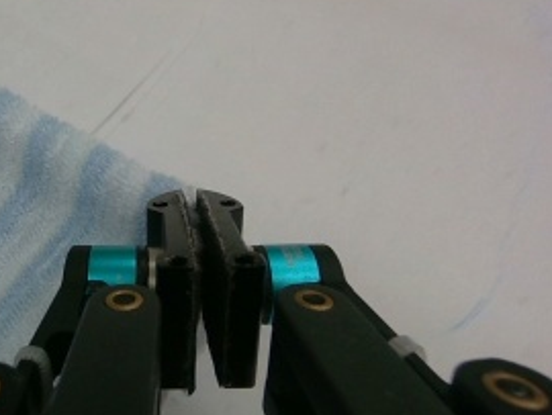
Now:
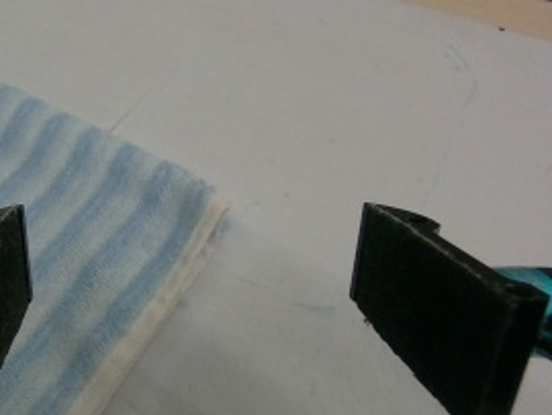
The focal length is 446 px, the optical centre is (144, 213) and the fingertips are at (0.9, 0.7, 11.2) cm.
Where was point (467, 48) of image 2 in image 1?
out of view
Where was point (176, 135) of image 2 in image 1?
[203, 114]
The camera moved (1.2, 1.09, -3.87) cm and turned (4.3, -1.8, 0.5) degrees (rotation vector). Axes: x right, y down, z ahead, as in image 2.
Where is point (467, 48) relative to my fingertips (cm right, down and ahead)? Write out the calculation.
Same point in image 1: out of view, so can't triangulate
Depth ≈ 22.6 cm
Right of the camera ≈ 16.5 cm
Down from the camera ≈ -8.5 cm
From the fingertips = (right, down, depth) - fingertips = (16.5, -8.5, 22.6) - (0.9, 0.7, 11.2) = (15.6, -9.2, 11.4) cm
Would closing now pinch that exact spot? no
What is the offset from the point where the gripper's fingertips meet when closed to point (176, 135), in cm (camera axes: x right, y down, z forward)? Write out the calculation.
Same point in image 1: (203, 114)
Lens distortion: small
Corrected for the turn = (203, 114) rotated by (-4.3, 1.8, -0.5) degrees = (216, 148)
Disparity in x = 216 - 176 = 40 px
Pixels from centre = 216 - 144 = 72 px
Depth = (focal length * move right - pixels from centre * move ahead) / disparity = (446 * 1.2 - 72 * (-3.87)) / 40 = (535.2 - (-278.64)) / 40 = 813.84 / 40 = 20.3 cm
Right of the camera = (x - centre x) * depth / focal length = (176 - 144) * 20.3 / 446 = 1.5 cm
Down from the camera = (y - centre y) * depth / focal length = (135 - 213) * 20.3 / 446 = -3.6 cm
From the fingertips = (right, down, depth) - fingertips = (1.5, -3.6, 20.3) - (0.9, 0.7, 11.2) = (0.6, -4.3, 9.1) cm
Would closing now pinch that exact spot? no
